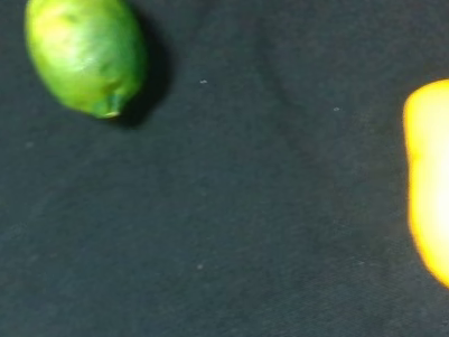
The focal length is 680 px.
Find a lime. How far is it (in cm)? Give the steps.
Pixel: (85, 48)
Endpoints: (27, 51), (147, 51)
Apparent size = 147 - 27 = 120 px
Real size: about 6.7 cm
Distance = focal length * real size / apparent size = 680 * 6.7 / 120 = 38.0 cm
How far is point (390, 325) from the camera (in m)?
0.388
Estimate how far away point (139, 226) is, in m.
0.413
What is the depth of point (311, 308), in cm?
39.5
